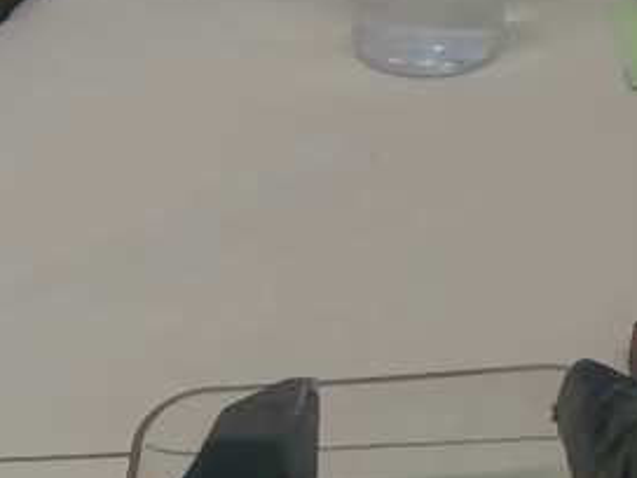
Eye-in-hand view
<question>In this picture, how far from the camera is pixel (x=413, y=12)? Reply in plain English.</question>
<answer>In camera coordinates, pixel (x=413, y=12) has a depth of 17.0in.</answer>
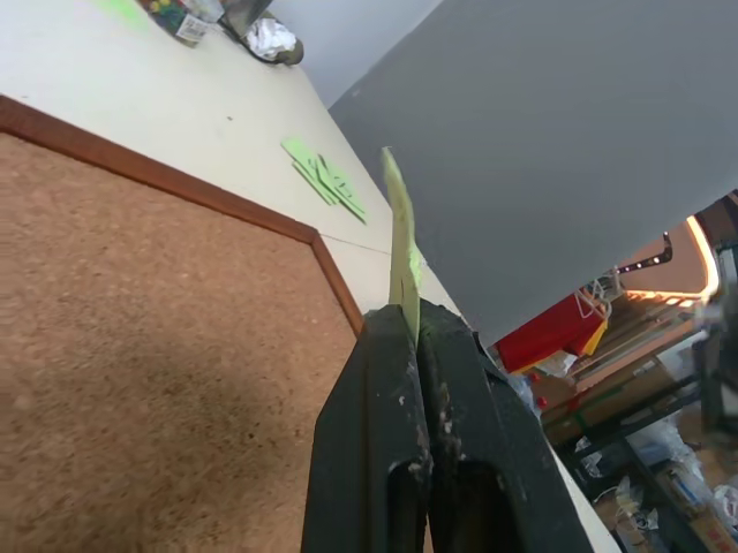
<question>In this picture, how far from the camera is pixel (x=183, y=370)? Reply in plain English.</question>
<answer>In camera coordinates, pixel (x=183, y=370) has a depth of 5.9in.</answer>
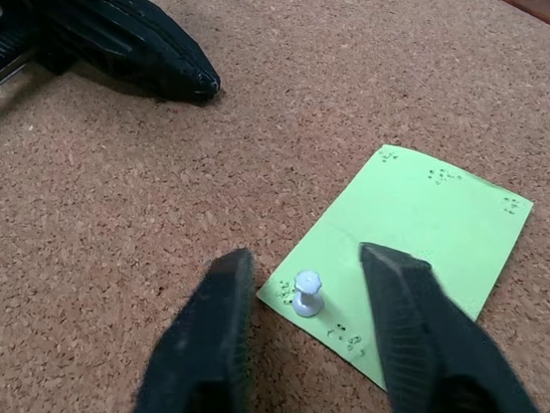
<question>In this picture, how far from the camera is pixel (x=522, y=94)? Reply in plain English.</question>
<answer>In camera coordinates, pixel (x=522, y=94) has a depth of 6.3in.</answer>
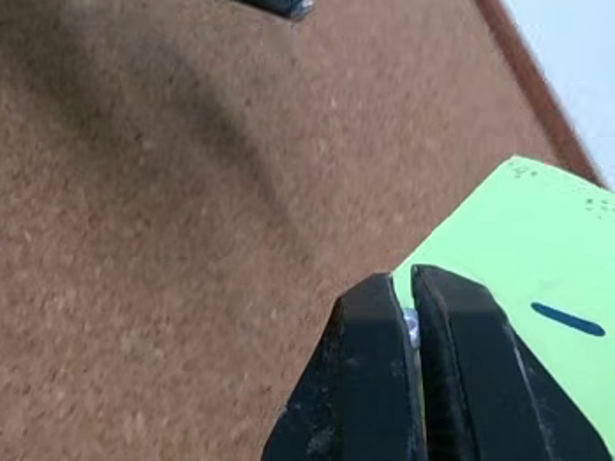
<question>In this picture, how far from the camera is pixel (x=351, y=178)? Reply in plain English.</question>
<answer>In camera coordinates, pixel (x=351, y=178) has a depth of 9.2in.</answer>
